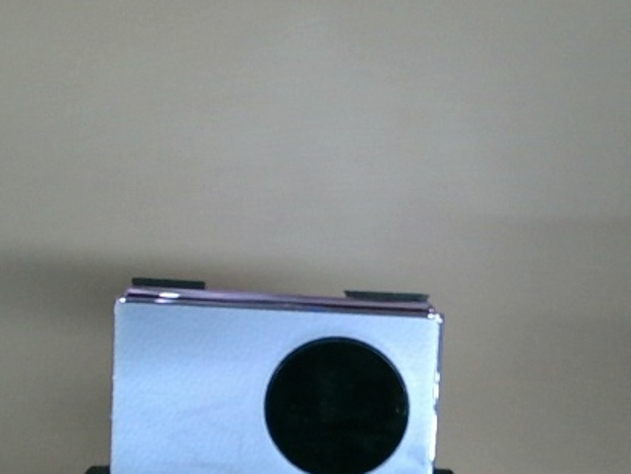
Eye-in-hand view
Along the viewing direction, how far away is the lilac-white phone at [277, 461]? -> 12.6 cm
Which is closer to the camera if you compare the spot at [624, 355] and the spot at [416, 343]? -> the spot at [416, 343]
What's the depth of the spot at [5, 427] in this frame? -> 31.3 cm
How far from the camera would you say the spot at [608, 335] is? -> 34.7 cm
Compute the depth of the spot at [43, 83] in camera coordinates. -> 31.0 cm
